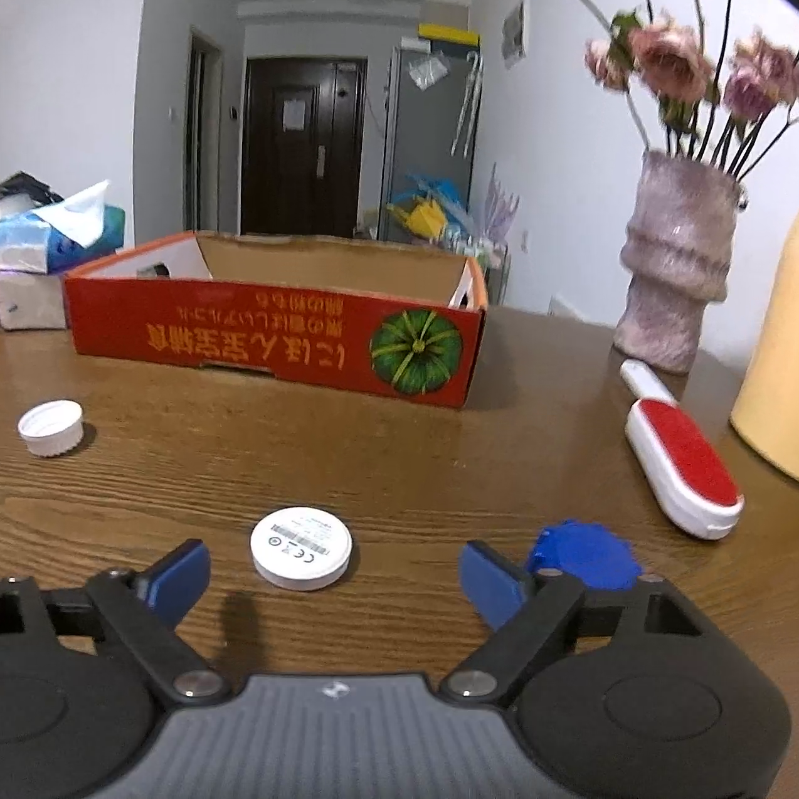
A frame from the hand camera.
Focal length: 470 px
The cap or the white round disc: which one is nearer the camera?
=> white round disc
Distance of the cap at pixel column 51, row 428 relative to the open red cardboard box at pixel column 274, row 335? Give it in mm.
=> 156
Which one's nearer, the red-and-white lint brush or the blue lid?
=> blue lid
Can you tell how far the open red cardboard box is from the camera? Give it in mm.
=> 308
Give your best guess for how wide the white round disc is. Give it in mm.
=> 41
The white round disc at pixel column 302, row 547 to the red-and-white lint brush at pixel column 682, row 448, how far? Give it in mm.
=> 232
